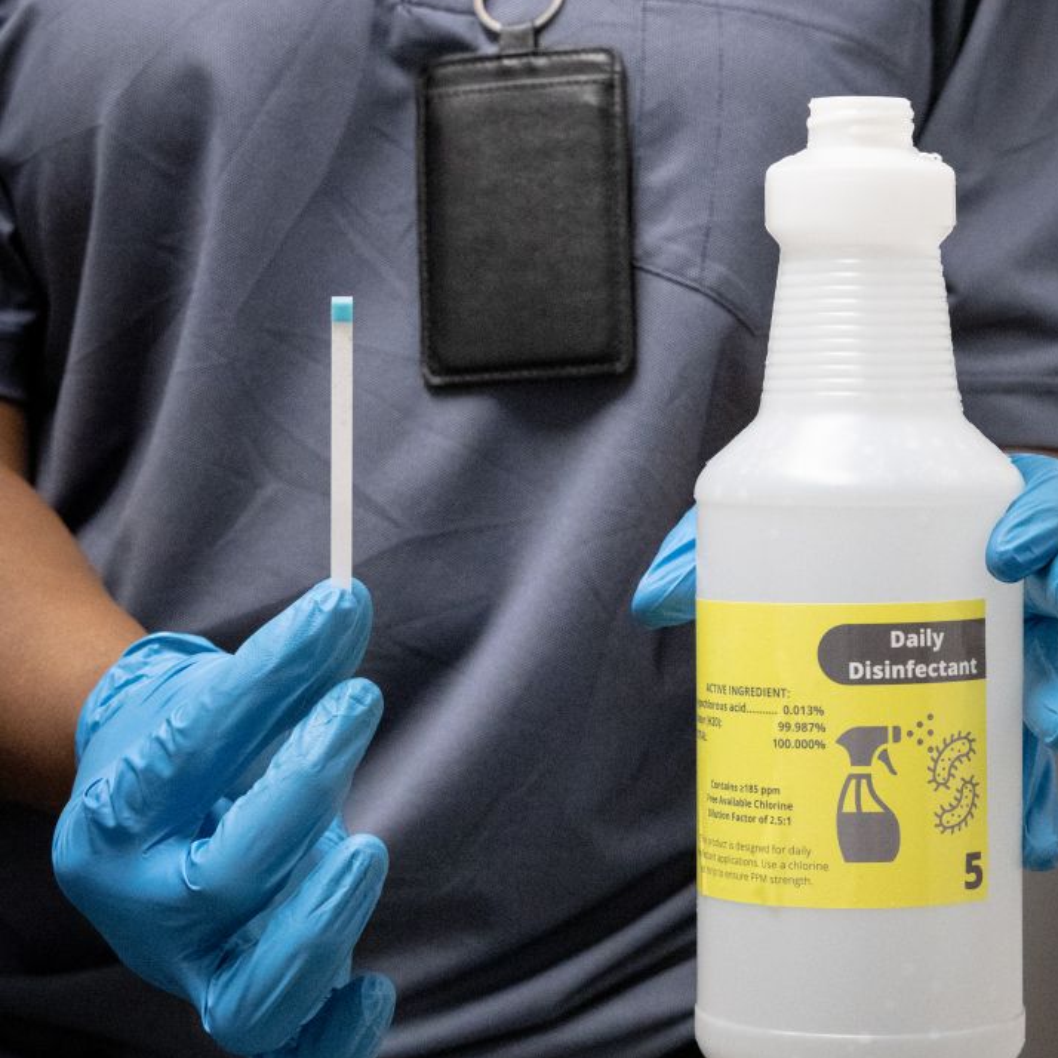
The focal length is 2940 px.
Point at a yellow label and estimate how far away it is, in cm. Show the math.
Position in the image: (843, 754)
Opposite edges: (821, 605), (861, 904)
Size in pixels = √((861 - 821)² + (904 - 605)²) = 302 px
True size ≈ 7.5 cm
Depth = focal length × true size / size in pixels = 2940 × 7.5 / 302 = 73.0 cm
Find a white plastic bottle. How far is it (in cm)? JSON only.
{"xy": [858, 660], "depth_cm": 72.2}
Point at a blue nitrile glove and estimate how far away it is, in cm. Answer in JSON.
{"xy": [231, 846], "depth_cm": 74.8}
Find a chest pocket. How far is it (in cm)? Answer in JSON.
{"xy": [749, 95], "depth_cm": 92.0}
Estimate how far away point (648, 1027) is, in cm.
91.2
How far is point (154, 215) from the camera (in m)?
0.92
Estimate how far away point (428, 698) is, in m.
0.92
